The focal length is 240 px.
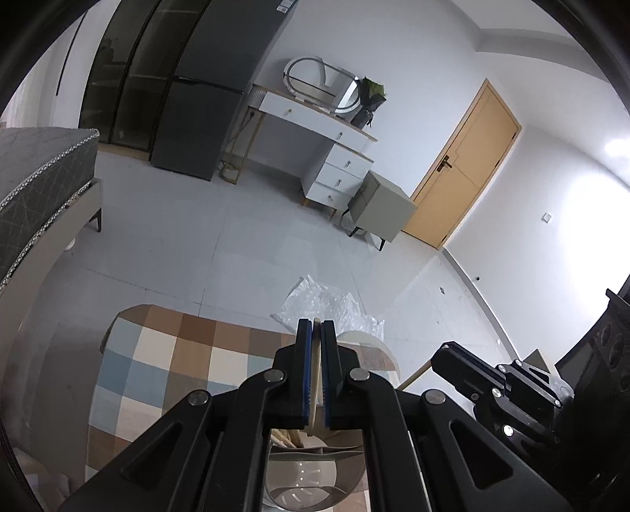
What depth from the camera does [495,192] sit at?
2.325 m

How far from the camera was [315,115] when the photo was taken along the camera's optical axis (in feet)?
4.394

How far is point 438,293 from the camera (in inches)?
75.33

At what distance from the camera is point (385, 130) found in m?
1.867

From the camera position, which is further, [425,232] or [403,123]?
[425,232]

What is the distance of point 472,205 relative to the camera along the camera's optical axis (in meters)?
2.598

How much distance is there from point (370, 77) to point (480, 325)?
96.87 inches

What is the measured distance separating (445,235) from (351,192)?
1.813 metres

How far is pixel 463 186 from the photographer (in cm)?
238.6

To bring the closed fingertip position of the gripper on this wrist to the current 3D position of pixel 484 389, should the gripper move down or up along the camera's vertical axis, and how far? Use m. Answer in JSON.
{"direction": "down", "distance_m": 0.036}

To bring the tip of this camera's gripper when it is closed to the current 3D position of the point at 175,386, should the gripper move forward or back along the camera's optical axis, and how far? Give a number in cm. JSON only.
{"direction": "forward", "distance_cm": 15.3}

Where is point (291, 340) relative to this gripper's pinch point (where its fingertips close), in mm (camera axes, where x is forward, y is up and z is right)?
(325, -104, -44)

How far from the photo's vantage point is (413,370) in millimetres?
1062

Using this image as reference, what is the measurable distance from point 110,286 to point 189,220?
574 millimetres

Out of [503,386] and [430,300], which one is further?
[430,300]

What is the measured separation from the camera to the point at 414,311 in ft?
4.850

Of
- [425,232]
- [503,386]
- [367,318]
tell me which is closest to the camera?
[503,386]

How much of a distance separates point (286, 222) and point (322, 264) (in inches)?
15.38

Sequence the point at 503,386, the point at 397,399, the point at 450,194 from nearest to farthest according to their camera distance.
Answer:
1. the point at 397,399
2. the point at 503,386
3. the point at 450,194

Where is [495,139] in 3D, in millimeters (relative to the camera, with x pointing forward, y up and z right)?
(1967, 1528, 2140)

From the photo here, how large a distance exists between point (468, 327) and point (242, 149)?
7.907 feet

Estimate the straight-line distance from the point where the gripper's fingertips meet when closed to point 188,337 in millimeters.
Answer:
316

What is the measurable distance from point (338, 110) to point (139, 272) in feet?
5.919

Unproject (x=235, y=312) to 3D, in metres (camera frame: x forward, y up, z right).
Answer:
(0.870, -0.163, -0.295)

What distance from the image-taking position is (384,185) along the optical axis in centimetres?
158.3

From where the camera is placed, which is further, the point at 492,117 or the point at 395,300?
the point at 492,117

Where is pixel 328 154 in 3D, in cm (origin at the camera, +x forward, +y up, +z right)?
(157.5, 80.5, 9.8)
